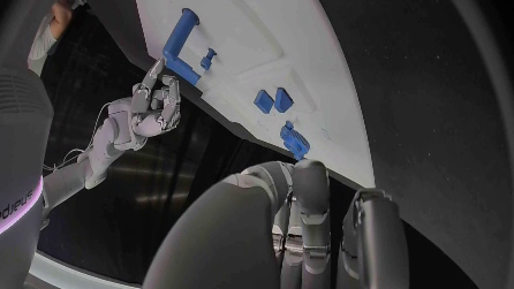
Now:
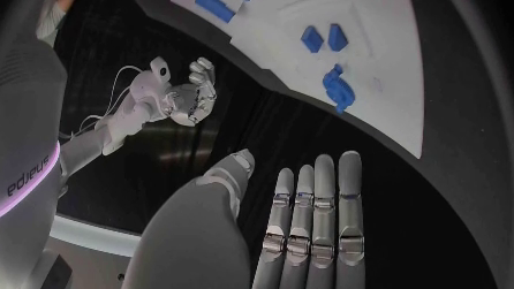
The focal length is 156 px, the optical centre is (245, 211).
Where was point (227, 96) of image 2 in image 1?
[202, 143]
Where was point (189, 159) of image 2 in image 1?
[165, 202]
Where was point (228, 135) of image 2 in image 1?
[203, 181]
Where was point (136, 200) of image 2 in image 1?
[111, 243]
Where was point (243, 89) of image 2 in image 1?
[217, 137]
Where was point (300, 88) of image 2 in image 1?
[265, 138]
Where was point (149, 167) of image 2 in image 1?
[125, 210]
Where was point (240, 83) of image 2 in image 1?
[214, 131]
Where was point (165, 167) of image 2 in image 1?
[141, 210]
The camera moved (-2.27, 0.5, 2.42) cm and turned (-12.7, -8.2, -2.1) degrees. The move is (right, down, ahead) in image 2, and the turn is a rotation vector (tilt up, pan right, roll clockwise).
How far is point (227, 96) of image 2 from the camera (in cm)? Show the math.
In image 1: (202, 143)
Lens distortion: too large to triangulate
Estimated depth ≈ 100.8 cm
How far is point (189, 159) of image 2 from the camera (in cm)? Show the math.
In image 1: (165, 202)
Lens distortion: too large to triangulate
Estimated depth ≈ 115.7 cm
